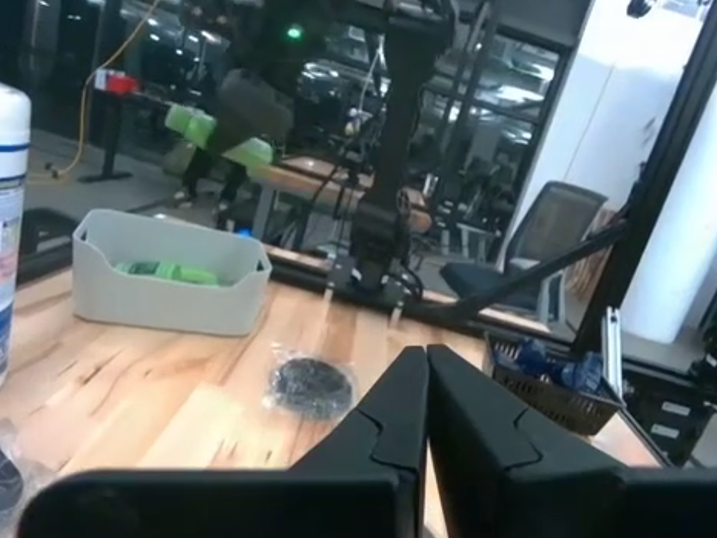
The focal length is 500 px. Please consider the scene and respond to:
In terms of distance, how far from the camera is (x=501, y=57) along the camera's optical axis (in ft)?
12.12

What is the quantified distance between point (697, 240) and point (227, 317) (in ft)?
12.67

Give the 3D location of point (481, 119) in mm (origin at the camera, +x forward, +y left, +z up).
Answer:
(3745, -938, 1138)

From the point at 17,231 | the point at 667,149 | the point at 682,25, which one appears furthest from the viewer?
the point at 682,25

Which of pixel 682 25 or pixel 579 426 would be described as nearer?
pixel 579 426

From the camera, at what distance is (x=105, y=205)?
3428 mm

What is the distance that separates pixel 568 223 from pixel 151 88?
3.26 meters

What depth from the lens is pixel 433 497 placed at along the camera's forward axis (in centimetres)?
38.8

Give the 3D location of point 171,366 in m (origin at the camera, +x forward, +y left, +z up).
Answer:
(0.470, 0.174, -0.091)

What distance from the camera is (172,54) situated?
3.88 meters

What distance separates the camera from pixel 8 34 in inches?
156.75

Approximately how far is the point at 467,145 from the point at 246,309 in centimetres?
351.2

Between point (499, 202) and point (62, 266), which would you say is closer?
point (62, 266)

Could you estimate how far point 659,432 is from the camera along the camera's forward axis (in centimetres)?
78.4

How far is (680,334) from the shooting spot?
3.68m

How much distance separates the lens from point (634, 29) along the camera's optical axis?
11.190ft

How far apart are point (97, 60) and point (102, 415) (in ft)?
14.31

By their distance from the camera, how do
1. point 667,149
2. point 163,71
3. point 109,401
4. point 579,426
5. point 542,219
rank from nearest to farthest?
point 109,401, point 579,426, point 667,149, point 542,219, point 163,71

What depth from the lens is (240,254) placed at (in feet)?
2.11

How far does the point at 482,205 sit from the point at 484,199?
41 millimetres

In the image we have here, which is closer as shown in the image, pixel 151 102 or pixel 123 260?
pixel 123 260

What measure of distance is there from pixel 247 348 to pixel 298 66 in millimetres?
290

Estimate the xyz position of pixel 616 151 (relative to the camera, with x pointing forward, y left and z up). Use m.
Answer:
(3.526, -1.884, 0.857)
